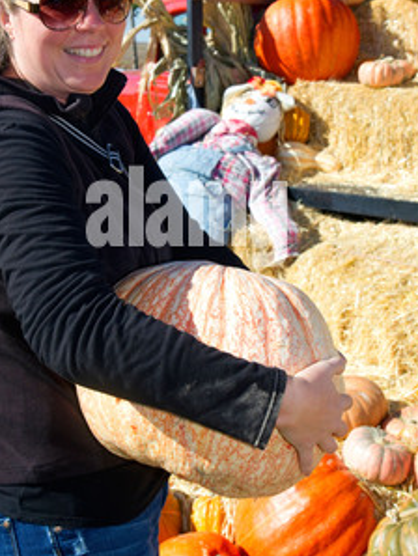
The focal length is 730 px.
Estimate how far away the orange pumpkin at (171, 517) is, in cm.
306.2
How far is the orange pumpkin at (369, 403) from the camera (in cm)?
367.8
